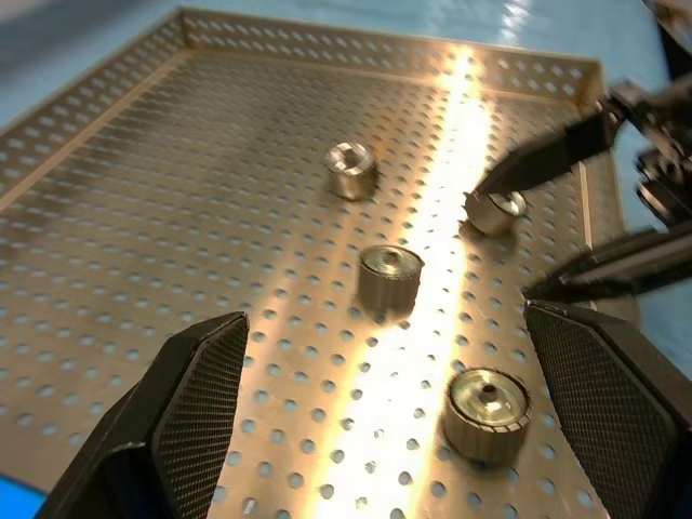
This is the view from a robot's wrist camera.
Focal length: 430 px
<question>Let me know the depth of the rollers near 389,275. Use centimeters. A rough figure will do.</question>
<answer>The depth is 22 cm.</answer>
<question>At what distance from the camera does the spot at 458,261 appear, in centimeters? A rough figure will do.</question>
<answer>About 24 cm.</answer>
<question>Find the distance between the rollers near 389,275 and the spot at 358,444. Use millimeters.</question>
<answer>81 mm or so.</answer>
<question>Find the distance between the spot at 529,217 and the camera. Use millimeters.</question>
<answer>Close to 264 mm.</answer>
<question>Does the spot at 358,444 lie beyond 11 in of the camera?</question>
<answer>No.</answer>
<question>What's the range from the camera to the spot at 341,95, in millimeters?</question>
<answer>It's roughly 355 mm from the lens.</answer>
